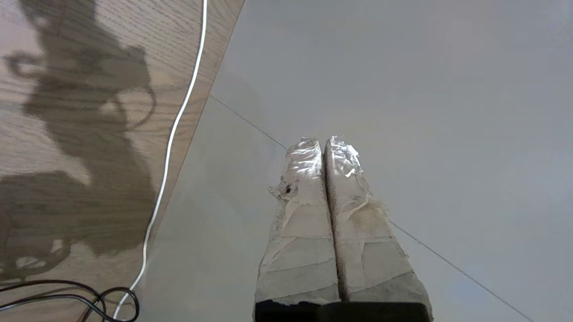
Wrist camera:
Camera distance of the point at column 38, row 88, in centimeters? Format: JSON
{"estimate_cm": 49.5}

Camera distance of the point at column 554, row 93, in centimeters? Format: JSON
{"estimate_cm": 30.1}

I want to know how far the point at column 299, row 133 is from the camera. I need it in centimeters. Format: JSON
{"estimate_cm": 50.7}

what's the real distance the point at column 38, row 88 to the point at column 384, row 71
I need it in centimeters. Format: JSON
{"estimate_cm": 51.6}

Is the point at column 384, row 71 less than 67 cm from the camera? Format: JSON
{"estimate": true}

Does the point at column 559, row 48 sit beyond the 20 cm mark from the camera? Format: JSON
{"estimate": true}

